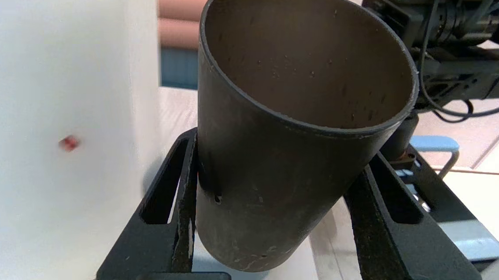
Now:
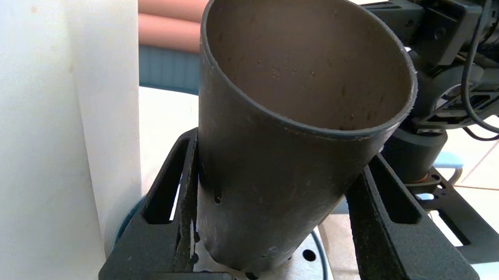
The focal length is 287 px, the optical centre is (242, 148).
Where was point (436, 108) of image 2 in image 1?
hidden
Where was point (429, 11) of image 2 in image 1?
[388, 18]
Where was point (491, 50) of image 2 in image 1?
[446, 46]
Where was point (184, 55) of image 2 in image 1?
[194, 54]
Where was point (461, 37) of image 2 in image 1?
[409, 39]
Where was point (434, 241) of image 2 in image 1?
on the gripper
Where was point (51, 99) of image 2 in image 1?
[119, 102]
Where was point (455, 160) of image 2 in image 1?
[451, 143]
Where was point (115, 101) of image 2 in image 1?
[149, 101]
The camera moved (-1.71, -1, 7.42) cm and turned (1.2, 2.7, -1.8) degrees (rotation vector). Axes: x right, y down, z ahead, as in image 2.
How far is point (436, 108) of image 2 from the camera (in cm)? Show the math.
Match in image 1: hidden, so can't triangulate
Depth by eye: about 30.9 cm
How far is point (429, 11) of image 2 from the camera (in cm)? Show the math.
Match in image 1: (388, 18)
Lens distortion: small
Without the rotation = (388, 18) rotated by (-1.2, -2.7, 1.8) degrees = (374, 32)
Disparity in x = 374 - 429 = -55 px
Pixels from centre = 374 - 242 = 132 px
Depth = (focal length * move right - pixels from centre * move ahead) / disparity = (287 * (-1.71) - 132 * 7.42) / (-55) = (-490.77 - 979.44) / (-55) = -1470.21 / (-55) = 26.7 cm
